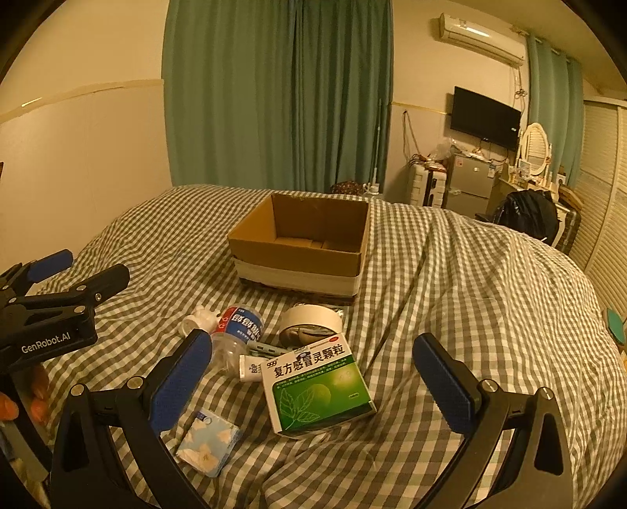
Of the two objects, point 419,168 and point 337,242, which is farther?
point 419,168

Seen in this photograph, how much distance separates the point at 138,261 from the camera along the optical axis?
1.569ft

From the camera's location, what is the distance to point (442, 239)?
0.504 metres

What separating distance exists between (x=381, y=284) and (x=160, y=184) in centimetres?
90.5

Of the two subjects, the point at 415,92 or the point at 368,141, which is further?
the point at 368,141

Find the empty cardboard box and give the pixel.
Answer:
(302, 242)

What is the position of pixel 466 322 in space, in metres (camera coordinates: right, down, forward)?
(0.186, 0.072, 0.245)

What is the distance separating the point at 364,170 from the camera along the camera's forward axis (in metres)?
2.259

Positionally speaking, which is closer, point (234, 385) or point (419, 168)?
point (234, 385)

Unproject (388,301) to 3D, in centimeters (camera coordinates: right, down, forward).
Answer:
(12.1, 6.2, 37.5)

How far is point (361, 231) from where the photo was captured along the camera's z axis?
50.2cm

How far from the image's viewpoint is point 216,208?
682mm

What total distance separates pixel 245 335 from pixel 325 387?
137 millimetres

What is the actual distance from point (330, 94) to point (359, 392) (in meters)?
2.465

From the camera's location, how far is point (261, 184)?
1676 mm

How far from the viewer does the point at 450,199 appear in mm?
1678

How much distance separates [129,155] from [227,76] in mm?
803

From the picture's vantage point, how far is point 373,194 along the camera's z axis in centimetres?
168.8
